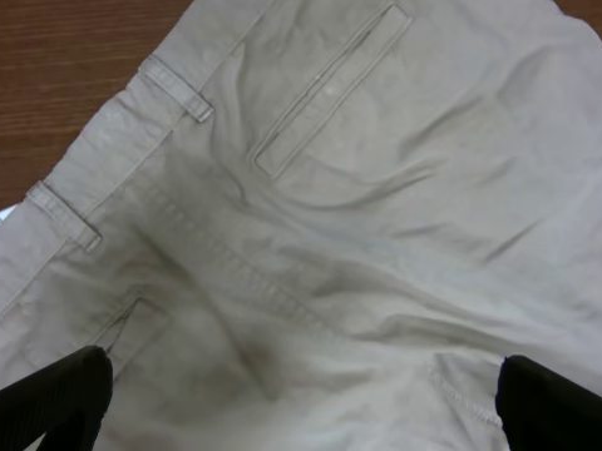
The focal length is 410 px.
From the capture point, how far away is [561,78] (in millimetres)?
299

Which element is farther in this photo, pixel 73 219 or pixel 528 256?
pixel 528 256

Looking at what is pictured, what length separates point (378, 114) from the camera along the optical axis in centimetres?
29.1

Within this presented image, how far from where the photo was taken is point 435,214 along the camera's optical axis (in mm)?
302

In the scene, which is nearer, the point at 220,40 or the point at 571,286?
the point at 220,40

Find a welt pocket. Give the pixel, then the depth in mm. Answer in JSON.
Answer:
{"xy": [331, 88], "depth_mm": 288}

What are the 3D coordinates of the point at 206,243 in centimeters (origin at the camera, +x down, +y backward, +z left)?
(1.3, -28.9, 6.7)

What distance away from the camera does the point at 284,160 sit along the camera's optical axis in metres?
0.287

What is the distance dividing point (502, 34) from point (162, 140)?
255mm

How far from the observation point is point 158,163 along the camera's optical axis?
10.73 inches

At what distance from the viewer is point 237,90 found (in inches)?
10.95

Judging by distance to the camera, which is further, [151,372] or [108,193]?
[151,372]

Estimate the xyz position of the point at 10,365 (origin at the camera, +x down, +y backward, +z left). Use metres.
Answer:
(0.091, -0.265, 0.189)

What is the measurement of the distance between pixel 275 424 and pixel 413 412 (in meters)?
0.106

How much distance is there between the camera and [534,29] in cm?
29.7

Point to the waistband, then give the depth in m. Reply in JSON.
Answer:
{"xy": [93, 163], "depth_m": 0.268}

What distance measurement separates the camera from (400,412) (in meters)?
0.310

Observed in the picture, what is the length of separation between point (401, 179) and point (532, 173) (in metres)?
0.102
